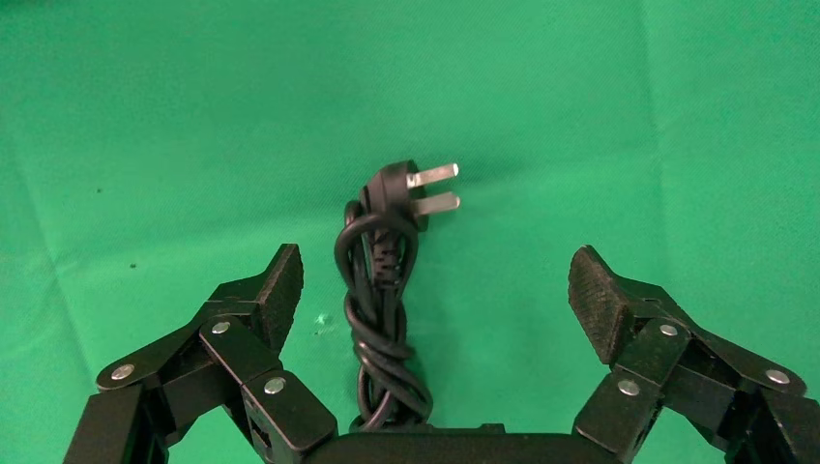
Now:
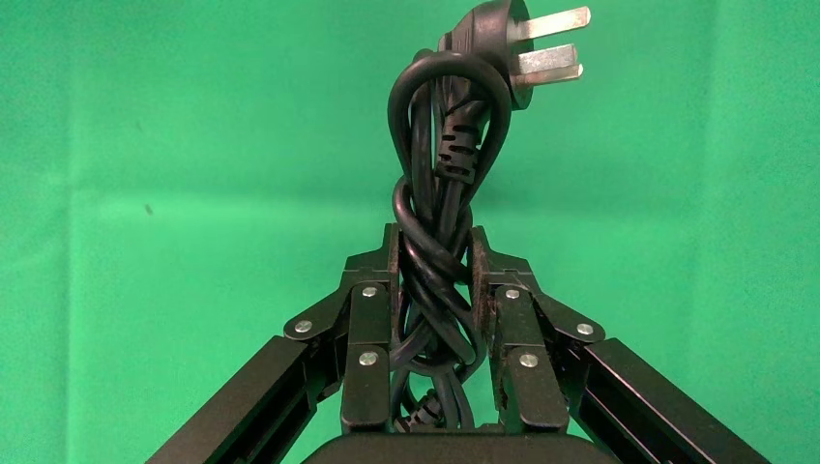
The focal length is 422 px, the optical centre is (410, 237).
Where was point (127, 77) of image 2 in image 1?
[72, 146]
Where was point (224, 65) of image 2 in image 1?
[161, 111]
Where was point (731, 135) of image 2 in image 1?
[663, 62]
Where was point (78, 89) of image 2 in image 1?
[30, 168]
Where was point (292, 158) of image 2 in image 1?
[251, 185]
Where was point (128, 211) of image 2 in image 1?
[113, 271]
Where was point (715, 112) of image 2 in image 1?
[643, 43]
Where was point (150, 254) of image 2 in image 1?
[146, 305]
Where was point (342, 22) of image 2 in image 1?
[262, 41]
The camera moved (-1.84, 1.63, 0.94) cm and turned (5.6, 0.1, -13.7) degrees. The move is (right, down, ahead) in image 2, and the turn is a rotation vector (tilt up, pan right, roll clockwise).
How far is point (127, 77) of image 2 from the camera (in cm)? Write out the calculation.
In image 1: (72, 146)
Lens distortion: small
Corrected for the turn = (72, 146) rotated by (-5.6, -0.1, 13.7) degrees = (105, 113)
Shift in y = 113 − 77 = 36 px
Pixels from centre = 113 − 237 = -124 px
Depth = (focal length × move down − pixels from centre × move ahead) / shift = (422 × 1.63 − (-124) × 0.94) / 36 = (687.86 − (-116.56)) / 36 = 804.42 / 36 = 22.3 cm
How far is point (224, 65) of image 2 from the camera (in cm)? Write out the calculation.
In image 1: (161, 111)
Lens distortion: small
Corrected for the turn = (161, 111) rotated by (-5.6, -0.1, 13.7) degrees = (199, 101)
Shift in y = 101 − 65 = 36 px
Pixels from centre = 101 − 237 = -136 px
Depth = (focal length × move down − pixels from centre × move ahead) / shift = (422 × 1.63 − (-136) × 0.94) / 36 = (687.86 − (-127.84)) / 36 = 815.7 / 36 = 22.7 cm
